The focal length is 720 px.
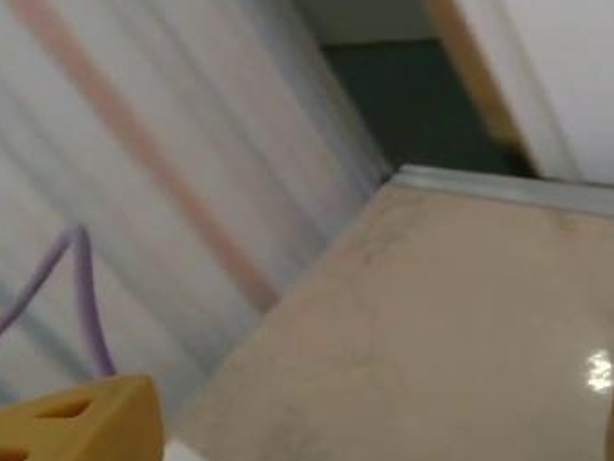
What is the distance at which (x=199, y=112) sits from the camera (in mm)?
930

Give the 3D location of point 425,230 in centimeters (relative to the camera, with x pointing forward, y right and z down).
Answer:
(90.1, 15.0, 0.0)

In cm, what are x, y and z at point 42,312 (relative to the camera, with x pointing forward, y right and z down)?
(86.7, -29.9, 9.1)

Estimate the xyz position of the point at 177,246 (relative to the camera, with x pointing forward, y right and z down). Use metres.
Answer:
(0.947, -0.163, 0.019)

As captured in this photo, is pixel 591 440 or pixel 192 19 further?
pixel 192 19

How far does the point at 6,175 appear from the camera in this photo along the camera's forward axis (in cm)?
82.0

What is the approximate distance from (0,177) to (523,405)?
594 millimetres

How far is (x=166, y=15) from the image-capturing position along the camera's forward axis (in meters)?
0.882

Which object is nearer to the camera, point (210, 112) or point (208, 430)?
point (208, 430)

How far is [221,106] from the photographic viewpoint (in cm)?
94.4

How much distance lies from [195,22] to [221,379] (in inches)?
17.46

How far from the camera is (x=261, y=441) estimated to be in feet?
2.585

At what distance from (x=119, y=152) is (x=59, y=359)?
0.251 metres

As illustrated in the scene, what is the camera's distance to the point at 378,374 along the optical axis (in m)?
0.765

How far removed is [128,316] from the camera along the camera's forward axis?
92.5 centimetres

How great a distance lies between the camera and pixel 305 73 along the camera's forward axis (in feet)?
3.217

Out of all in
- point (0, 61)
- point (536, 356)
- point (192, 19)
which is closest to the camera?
point (536, 356)

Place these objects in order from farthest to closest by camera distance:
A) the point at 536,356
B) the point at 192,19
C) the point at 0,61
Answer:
the point at 192,19
the point at 0,61
the point at 536,356

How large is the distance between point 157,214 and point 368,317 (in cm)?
29.7

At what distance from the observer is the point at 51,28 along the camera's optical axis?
2.676ft

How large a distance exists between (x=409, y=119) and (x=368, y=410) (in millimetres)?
2235

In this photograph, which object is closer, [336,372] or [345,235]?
[336,372]

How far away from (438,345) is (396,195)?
0.992 ft
